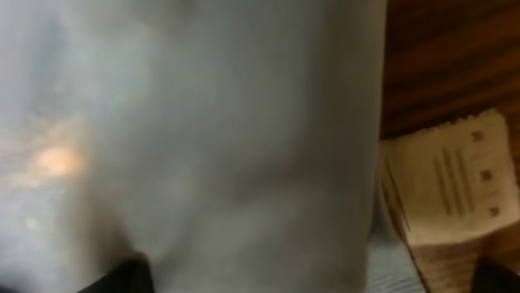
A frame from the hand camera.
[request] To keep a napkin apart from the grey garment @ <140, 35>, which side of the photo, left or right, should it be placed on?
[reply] right
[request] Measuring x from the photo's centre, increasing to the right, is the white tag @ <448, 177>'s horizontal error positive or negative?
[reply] positive
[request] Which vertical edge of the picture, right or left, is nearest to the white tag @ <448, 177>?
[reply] right
